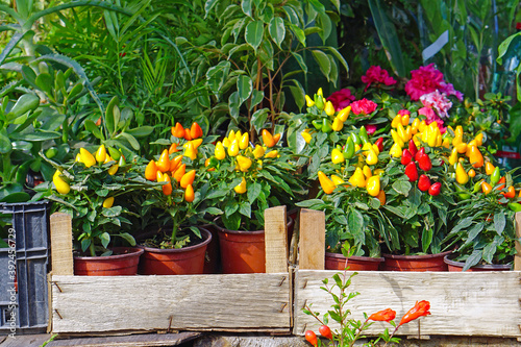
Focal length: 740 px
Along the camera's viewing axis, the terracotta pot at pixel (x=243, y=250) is 51 in out.
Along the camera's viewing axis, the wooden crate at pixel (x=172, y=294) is 46 in out.
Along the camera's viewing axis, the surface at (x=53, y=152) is 49 in out.
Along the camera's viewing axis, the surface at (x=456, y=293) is 46 in out.
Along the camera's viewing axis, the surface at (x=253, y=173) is 50 in out.
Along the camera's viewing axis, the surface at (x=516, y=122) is 66 in out.
